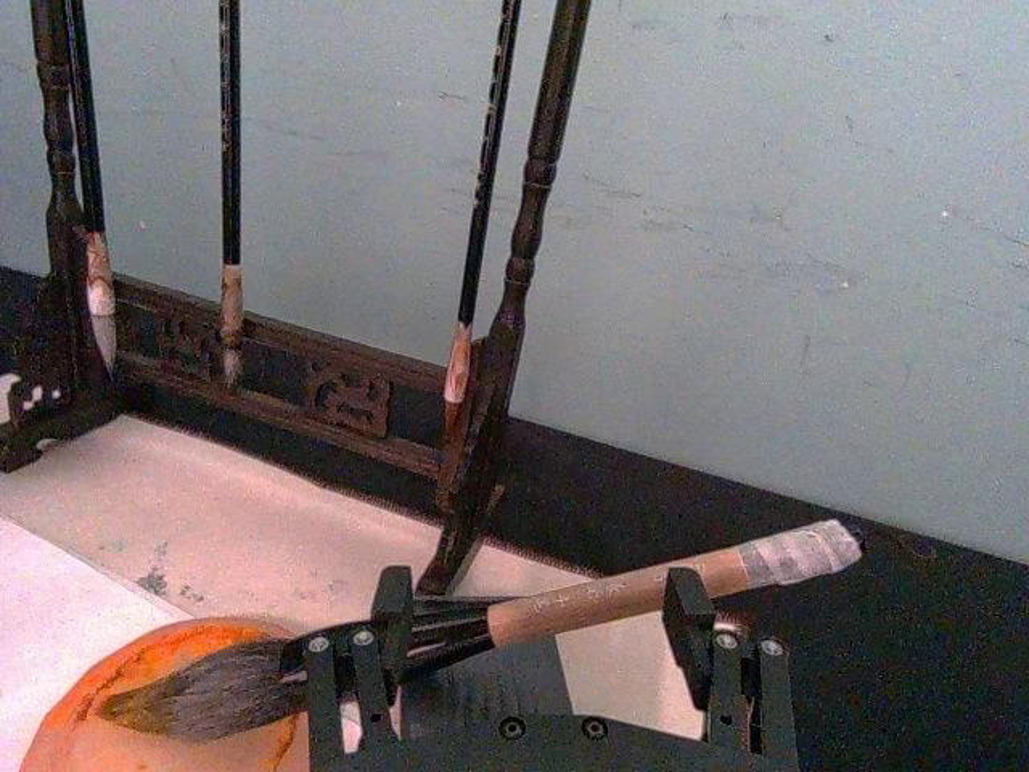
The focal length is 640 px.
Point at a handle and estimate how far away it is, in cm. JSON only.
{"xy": [812, 550], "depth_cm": 18.5}
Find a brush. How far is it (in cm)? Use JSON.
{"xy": [233, 690], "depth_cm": 20.9}
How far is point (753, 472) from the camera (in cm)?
45.7
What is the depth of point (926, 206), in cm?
36.6
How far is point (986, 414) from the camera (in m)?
0.399
